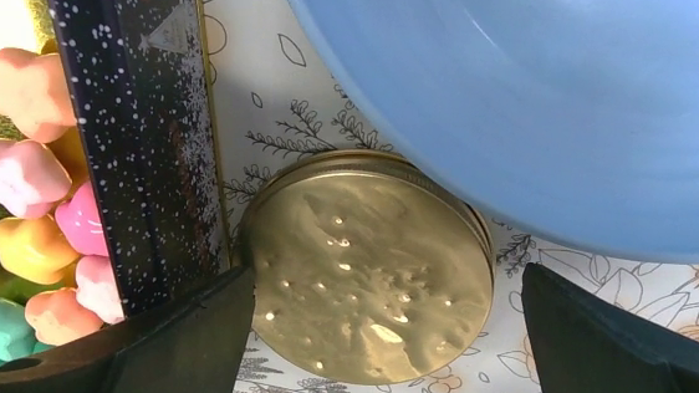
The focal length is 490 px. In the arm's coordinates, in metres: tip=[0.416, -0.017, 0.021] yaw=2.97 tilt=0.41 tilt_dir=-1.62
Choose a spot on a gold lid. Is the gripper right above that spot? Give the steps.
Gold lid: pixel (371, 263)
Spot straight below the gripper: (387, 276)
Offset right in the image: about -0.005 m
Offset up in the image: about 0.009 m
Image right, in the arm's axes = (cos(yaw), sin(yaw)) = (cos(2.97), sin(2.97)) = (-0.985, 0.171)
Image up, in the arm's axes = (-sin(yaw), cos(yaw)) = (-0.171, -0.985)
Move = offset right * image right + offset up * image up = -0.005 * (-0.985, 0.171) + 0.009 * (-0.171, -0.985) = (0.003, -0.010) m
New position = tip + move = (0.416, -0.017) + (0.003, -0.010) = (0.419, -0.027) m
Length of the move = sqrt(0.003^2 + (-0.010)^2) = 0.010 m
Lined up (within 0.02 m)? 0.010 < 0.02, so yes
